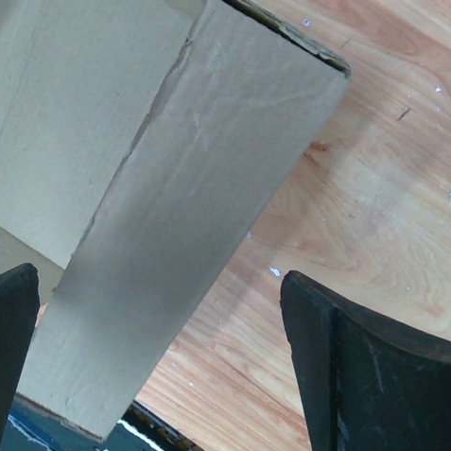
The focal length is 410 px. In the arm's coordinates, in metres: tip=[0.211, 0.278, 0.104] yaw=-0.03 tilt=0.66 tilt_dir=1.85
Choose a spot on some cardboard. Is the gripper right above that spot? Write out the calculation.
Cardboard: pixel (130, 113)
Where the gripper would land: (158, 273)
Error right in the image: about -0.042 m
Error up in the image: about 0.058 m
Image right, in the arm's axes = (cos(yaw), sin(yaw)) = (cos(-0.03), sin(-0.03)) = (1.000, -0.030)
Image up, in the arm's axes = (-sin(yaw), cos(yaw)) = (0.030, 1.000)
Move = error right * image right + error up * image up = -0.042 * (1.000, -0.030) + 0.058 * (0.030, 1.000) = (-0.040, 0.059) m
Target = tip + move = (0.211, 0.278) + (-0.040, 0.059) = (0.171, 0.337) m
Length of the move = sqrt((-0.040)^2 + 0.059^2) = 0.071 m
Lined up (within 0.02 m)? 0.071 >= 0.02, so no
